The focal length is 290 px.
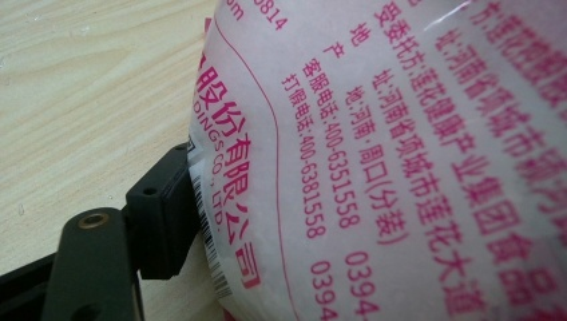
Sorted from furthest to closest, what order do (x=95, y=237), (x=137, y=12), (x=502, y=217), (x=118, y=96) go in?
(x=137, y=12), (x=118, y=96), (x=95, y=237), (x=502, y=217)

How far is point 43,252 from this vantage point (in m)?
0.10

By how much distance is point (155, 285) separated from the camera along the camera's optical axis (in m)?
0.09

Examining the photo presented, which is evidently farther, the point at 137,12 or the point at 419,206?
the point at 137,12

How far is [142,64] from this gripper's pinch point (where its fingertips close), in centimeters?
9.1

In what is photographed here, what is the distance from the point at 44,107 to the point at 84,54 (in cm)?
3.2

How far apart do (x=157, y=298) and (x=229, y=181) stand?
0.05 metres

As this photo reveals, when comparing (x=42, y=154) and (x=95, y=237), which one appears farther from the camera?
(x=42, y=154)

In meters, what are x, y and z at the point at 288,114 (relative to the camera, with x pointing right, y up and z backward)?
(0.001, 0.011, -0.070)

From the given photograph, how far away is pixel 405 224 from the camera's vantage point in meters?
0.05

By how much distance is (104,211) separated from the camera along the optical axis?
71mm

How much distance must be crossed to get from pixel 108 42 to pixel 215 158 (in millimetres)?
107

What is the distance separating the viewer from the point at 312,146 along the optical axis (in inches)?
2.50

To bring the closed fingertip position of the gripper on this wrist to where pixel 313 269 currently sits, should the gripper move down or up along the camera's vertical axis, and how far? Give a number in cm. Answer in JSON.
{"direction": "down", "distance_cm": 1.8}

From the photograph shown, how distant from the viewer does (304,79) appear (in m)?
0.07

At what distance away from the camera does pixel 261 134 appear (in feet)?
0.24

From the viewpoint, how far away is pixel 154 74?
0.13 m

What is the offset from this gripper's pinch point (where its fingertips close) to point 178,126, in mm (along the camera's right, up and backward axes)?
(-53, 16, -9)

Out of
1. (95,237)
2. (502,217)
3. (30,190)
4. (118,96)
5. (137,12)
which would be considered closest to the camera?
(502,217)

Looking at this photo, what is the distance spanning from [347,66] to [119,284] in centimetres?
6.1

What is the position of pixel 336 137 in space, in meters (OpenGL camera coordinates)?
(0.011, 0.005, -0.060)

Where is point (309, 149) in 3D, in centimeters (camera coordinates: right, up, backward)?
(0.6, 0.3, -6.4)

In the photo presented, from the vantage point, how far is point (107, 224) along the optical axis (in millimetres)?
67

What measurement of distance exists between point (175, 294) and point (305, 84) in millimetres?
76

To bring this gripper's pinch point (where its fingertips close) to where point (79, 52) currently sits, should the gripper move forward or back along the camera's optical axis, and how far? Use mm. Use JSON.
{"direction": "forward", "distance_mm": 25}

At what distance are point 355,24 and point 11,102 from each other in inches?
5.66
